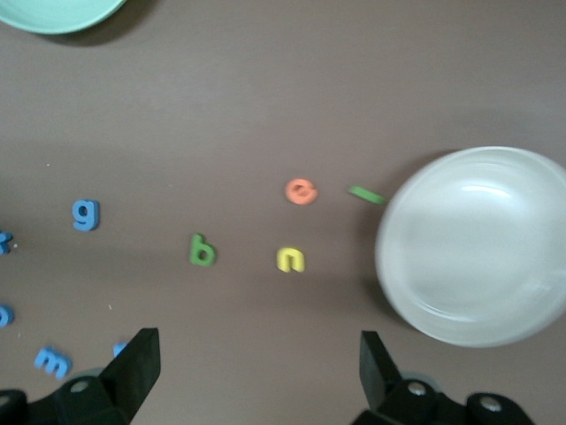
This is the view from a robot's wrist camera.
[request] How far is the point at 347,40 from me, looking through this camera? Answer in cm. Leave out the unit.
[reply] 32.3
[request] Need depth of the point at 305,344 from the camera. Answer in cm. Leave out the unit.
[reply] 37.8
[request] I'd like the distance from the camera to the point at 495,130. Answer in cm. Leave out the unit.
[reply] 32.9
[request] What is the depth value of the point at 156,154? Answer in cm. Leave out the unit.
[reply] 35.1
[request] Depth to the point at 42,175, please. Answer in cm. Leave out the unit.
[reply] 36.1
